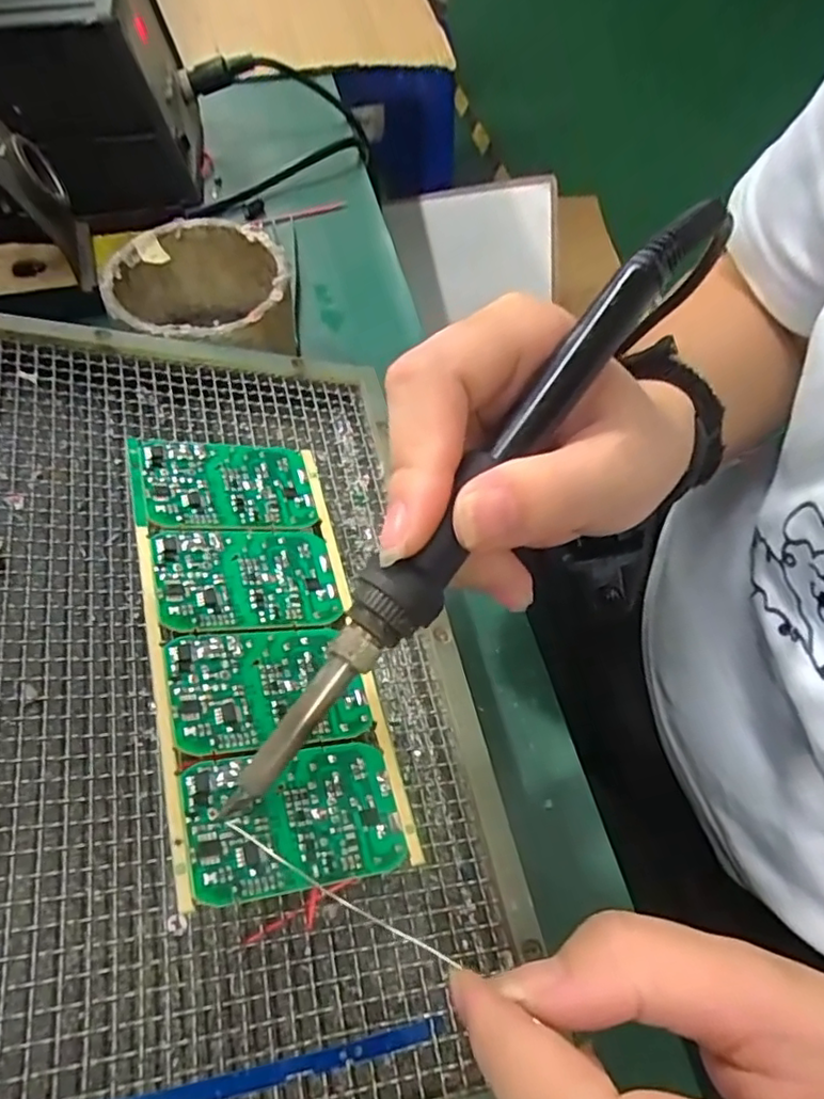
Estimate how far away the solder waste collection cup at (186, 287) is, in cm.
32.4
